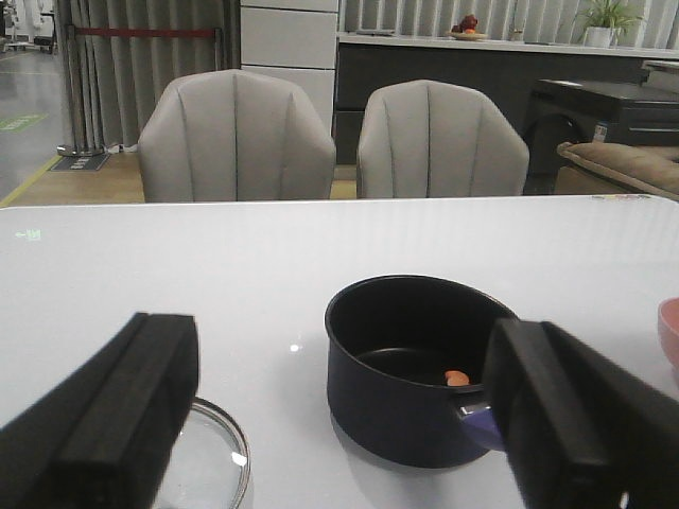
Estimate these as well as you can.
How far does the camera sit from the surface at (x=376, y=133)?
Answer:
136 centimetres
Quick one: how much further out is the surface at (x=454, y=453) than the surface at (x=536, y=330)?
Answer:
29 centimetres
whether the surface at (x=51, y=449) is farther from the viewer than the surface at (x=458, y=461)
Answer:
nope
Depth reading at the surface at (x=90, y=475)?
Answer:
7 centimetres
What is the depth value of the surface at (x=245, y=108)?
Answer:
138 centimetres
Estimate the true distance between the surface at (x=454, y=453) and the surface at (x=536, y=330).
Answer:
33 centimetres
